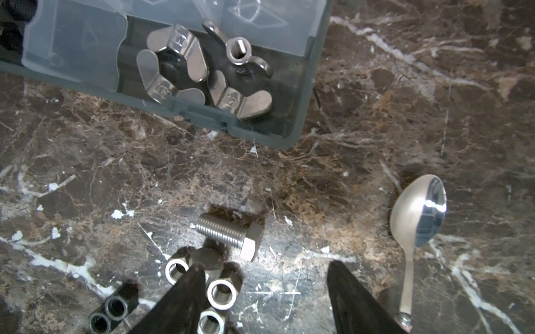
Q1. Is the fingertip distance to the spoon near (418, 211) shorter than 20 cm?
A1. Yes

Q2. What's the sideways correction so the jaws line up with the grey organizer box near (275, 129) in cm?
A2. Right: 0.8 cm

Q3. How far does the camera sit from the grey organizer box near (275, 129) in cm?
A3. Around 14.6 cm

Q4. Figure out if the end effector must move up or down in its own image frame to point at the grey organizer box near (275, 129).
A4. Up

